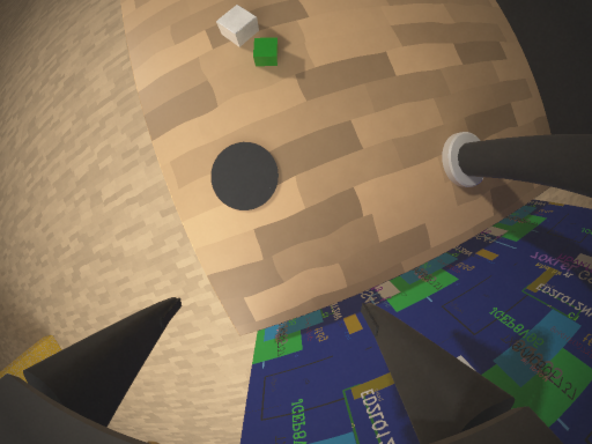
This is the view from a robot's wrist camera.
| distance between the block @ (x=265, y=51) and the coaster @ (x=244, y=176) | 6.9 inches |
| Euclidean point (x=273, y=90)–the cube @ (x=238, y=26) | 4.3 inches |
| point (x=433, y=264) distance from point (x=133, y=415) | 85.8 inches |
| point (x=298, y=281) → point (x=110, y=216) length | 43.3 inches |
| range to the block @ (x=265, y=51) | 11.0 inches |
| 3D dist point (x=443, y=174) to point (x=81, y=273) | 63.9 inches |
| the cube @ (x=238, y=26) depth estimate | 10.4 inches |
| distant one of the coaster @ (x=244, y=176), point (x=81, y=273) | point (x=81, y=273) |
